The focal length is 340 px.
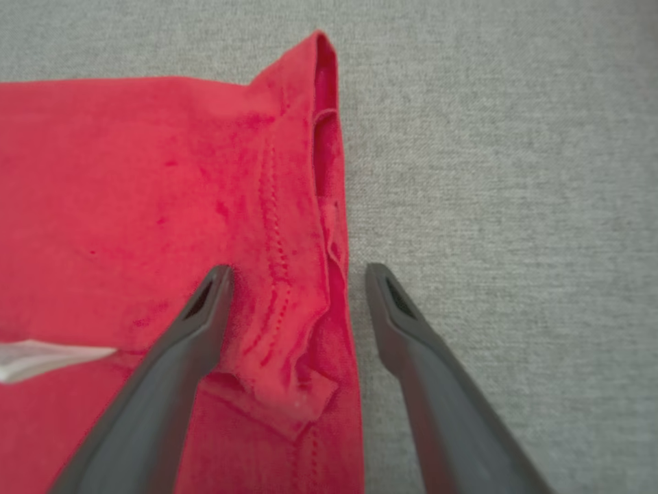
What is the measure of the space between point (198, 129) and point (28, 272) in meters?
0.074

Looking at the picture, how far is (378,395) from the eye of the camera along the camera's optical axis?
0.096 metres

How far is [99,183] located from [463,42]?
0.143m

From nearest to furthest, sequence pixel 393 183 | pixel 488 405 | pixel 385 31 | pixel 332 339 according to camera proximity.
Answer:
pixel 488 405
pixel 332 339
pixel 393 183
pixel 385 31

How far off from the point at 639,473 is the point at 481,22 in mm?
155

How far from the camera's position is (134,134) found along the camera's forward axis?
111 millimetres

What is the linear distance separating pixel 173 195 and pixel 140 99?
4.2 centimetres

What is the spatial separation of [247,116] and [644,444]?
0.474 feet

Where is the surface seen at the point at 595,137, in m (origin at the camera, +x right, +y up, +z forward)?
(0.088, 0.036, 0.121)

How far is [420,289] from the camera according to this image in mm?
104

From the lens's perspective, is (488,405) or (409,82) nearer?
(488,405)

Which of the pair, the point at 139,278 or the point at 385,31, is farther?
the point at 385,31

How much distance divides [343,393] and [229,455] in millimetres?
34

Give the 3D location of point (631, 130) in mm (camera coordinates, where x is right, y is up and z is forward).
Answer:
(102, 39, 122)

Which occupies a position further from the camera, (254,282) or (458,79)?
(458,79)

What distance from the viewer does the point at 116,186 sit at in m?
0.106

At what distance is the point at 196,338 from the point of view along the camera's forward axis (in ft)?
0.244

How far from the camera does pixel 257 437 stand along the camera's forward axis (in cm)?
8.7

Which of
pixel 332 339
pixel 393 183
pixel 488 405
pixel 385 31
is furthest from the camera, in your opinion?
pixel 385 31

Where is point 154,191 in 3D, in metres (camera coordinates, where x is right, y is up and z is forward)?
(-0.058, 0.018, 0.106)

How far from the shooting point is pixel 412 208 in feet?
0.363

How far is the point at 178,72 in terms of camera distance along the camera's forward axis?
126 mm

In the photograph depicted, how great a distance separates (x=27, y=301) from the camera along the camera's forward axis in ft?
0.313
